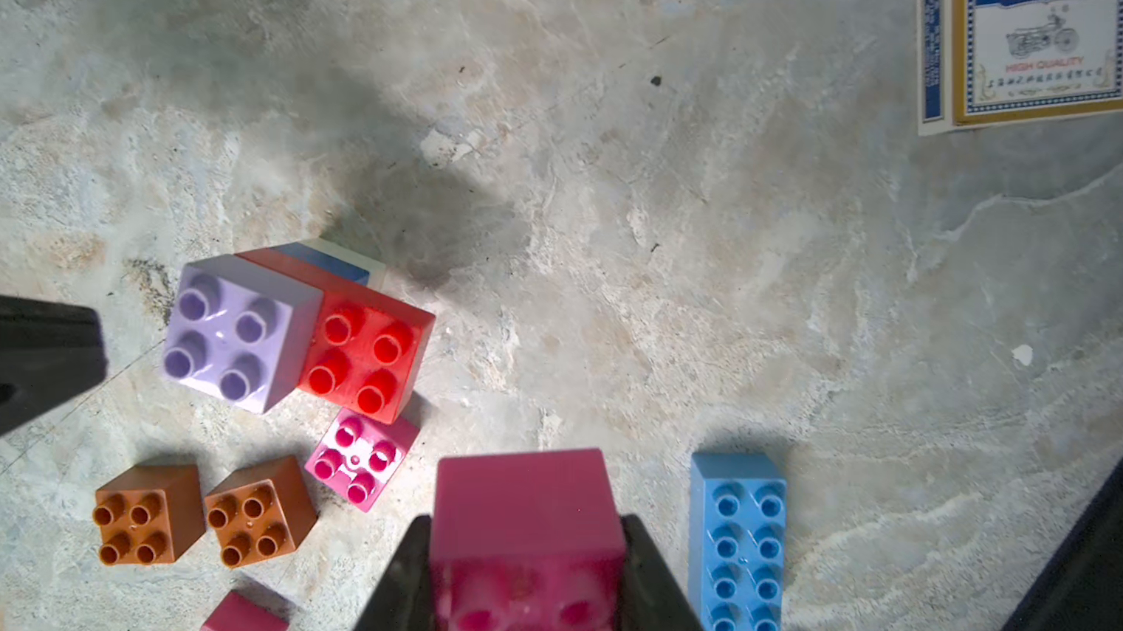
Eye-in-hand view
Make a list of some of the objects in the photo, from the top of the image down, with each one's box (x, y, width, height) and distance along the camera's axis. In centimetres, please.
red toy brick: [237, 249, 198, 175]; 15.3 cm
purple toy brick: [162, 255, 161, 160]; 13.2 cm
brown toy brick: [205, 456, 112, 112]; 20.0 cm
brown toy brick: [93, 465, 112, 100]; 20.6 cm

